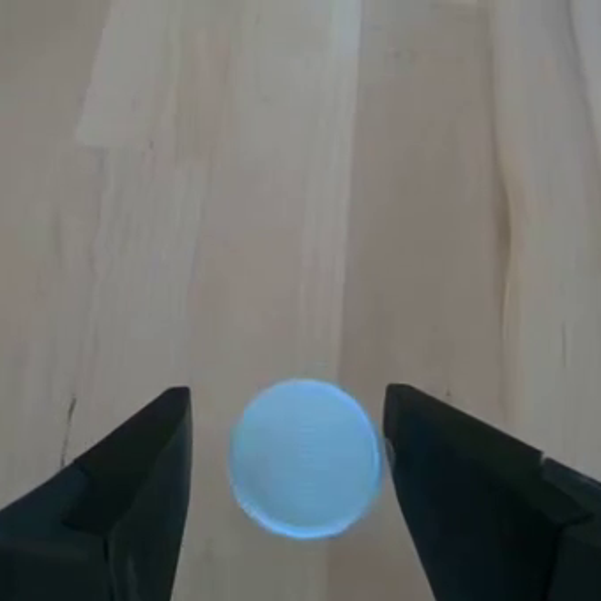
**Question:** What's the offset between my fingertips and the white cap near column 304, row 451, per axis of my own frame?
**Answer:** You'd move 0.001 meters to the right, 0.001 meters down and 0.012 meters back.

